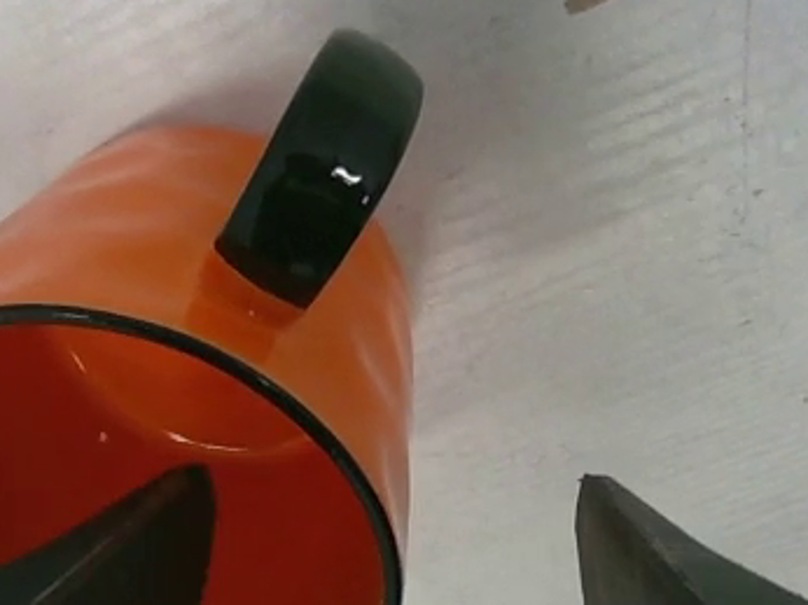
If you nudge a selection box from the handle at x=328, y=164 to the orange ribbed ceramic mug at x=194, y=300 on this image using arrow keys, do you press left or right?
[A] left [B] right
Answer: [A]
Treated as a south-up map, would the handle at x=328, y=164 lie to the south of the orange ribbed ceramic mug at x=194, y=300?
[A] no [B] yes
Answer: [B]
From the camera, which is not to the left of the other, the orange ribbed ceramic mug at x=194, y=300 or the handle at x=328, y=164?
[A] the orange ribbed ceramic mug [B] the handle
Answer: [B]
